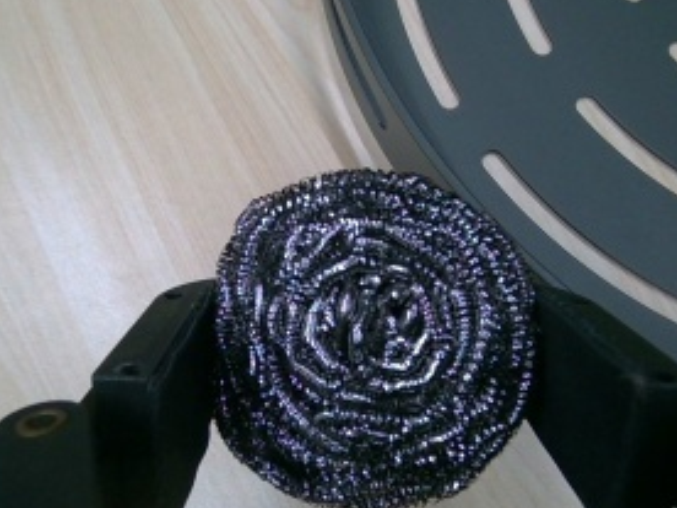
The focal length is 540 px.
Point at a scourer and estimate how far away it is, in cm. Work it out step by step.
Location: (376, 322)
Edges: (219, 341), (533, 341)
Size in pixels = 533 - 219 = 314 px
Physical size ≈ 4.6 cm
Depth = focal length * physical size / size in pixels = 540 * 4.6 / 314 = 7.9 cm
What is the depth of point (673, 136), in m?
0.189
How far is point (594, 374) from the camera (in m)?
0.071
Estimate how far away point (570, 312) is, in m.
0.080
